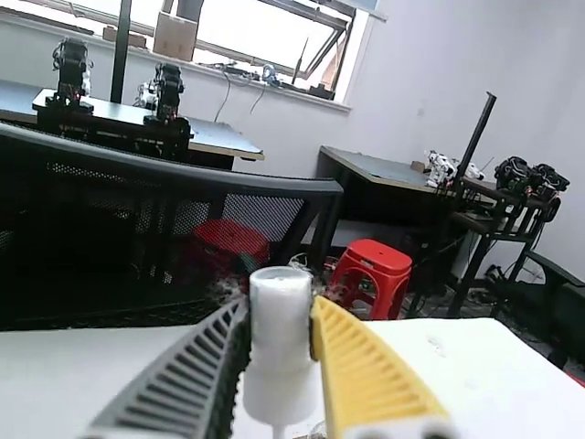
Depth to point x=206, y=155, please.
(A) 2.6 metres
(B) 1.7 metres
B
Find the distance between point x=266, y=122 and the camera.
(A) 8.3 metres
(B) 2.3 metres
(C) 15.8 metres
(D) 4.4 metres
B
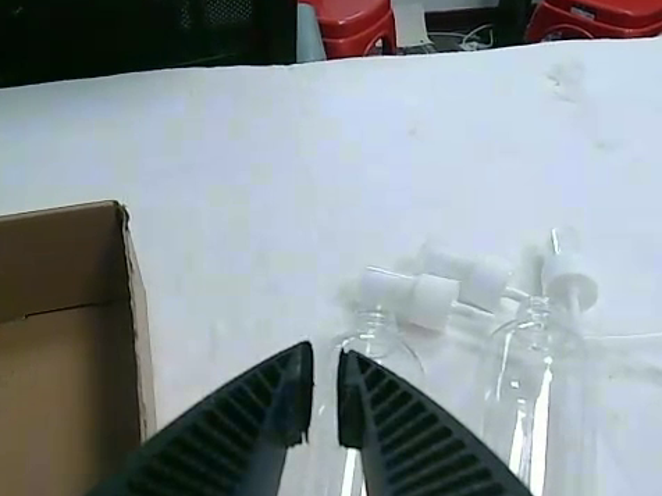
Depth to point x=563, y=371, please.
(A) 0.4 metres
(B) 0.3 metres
B
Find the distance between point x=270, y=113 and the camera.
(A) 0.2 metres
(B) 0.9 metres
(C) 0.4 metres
C
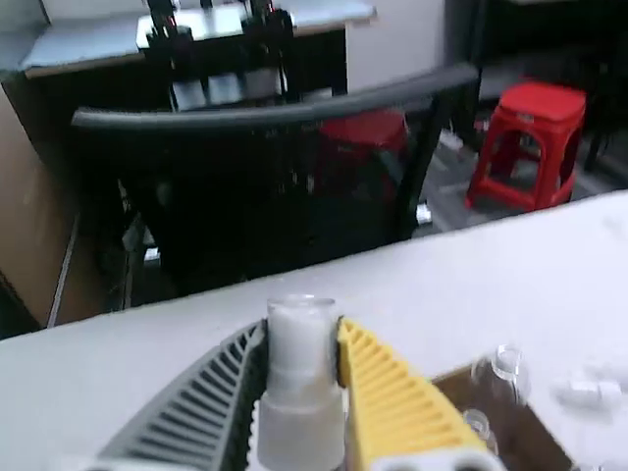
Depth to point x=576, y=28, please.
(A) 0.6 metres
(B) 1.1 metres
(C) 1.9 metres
C
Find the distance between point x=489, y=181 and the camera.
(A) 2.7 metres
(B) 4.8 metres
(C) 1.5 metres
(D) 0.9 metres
C
